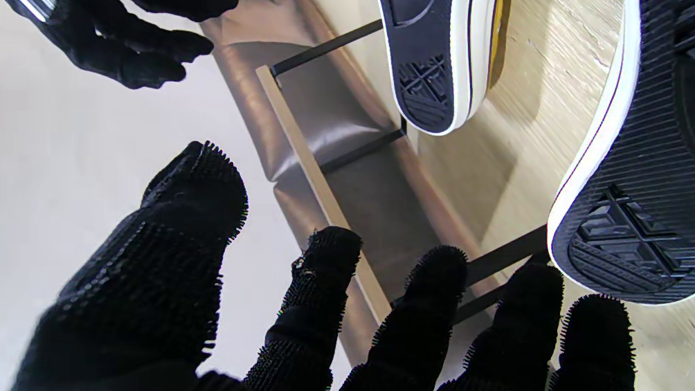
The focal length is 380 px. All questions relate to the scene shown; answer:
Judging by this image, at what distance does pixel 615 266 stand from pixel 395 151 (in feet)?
1.41

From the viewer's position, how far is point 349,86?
62.8cm

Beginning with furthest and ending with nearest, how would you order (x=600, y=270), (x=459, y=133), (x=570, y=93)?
1. (x=459, y=133)
2. (x=570, y=93)
3. (x=600, y=270)

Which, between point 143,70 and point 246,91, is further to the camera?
point 246,91

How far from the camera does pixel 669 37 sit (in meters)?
0.10

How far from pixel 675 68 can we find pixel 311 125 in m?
0.52

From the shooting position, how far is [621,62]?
109 millimetres

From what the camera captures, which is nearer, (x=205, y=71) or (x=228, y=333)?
(x=228, y=333)

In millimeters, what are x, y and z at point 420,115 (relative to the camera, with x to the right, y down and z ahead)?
(56, -60, 288)

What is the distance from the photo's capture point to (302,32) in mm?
681

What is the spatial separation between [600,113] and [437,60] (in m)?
0.12

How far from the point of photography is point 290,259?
1.675 feet

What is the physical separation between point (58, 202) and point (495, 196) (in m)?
0.61

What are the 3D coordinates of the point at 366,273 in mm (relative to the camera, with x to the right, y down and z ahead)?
(14, 58, 281)

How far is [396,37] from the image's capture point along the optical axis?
0.25m

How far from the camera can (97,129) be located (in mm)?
612

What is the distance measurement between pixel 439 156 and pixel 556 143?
21.7cm

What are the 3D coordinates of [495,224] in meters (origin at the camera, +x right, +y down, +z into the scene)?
(0.157, 0.031, 0.400)

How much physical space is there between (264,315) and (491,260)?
1.048ft

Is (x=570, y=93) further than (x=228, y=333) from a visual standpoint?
No

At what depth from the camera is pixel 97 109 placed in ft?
2.06

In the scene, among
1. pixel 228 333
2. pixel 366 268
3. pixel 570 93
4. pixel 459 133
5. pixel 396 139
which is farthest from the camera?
pixel 396 139

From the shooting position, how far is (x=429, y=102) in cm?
26.8
